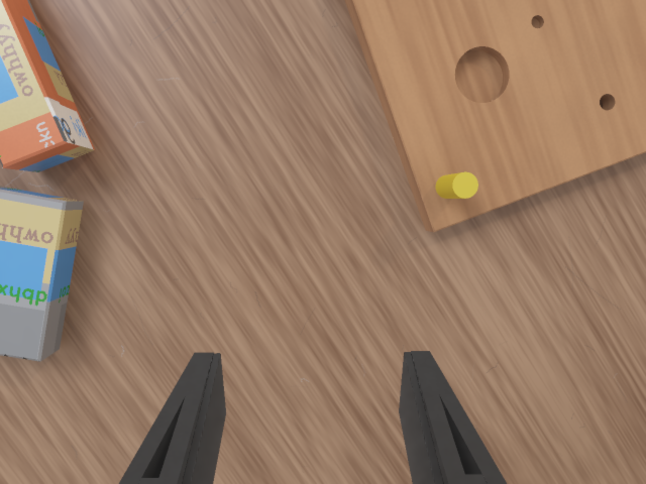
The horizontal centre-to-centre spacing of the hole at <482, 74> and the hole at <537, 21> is 2.6 cm.
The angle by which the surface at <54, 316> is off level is 90 degrees.
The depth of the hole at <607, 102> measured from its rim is 0.8 cm.
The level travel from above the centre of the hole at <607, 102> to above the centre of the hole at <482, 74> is 4.6 cm.
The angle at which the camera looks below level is 84 degrees.
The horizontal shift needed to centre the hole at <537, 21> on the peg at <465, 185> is 6.4 cm.
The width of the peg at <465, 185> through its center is 0.8 cm.
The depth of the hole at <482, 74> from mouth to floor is 0.6 cm.
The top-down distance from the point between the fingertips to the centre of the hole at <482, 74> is 9.9 cm.
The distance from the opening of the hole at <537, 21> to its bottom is 0.3 cm.
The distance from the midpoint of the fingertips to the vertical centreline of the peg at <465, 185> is 6.4 cm.
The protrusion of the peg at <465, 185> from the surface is 2.0 cm.
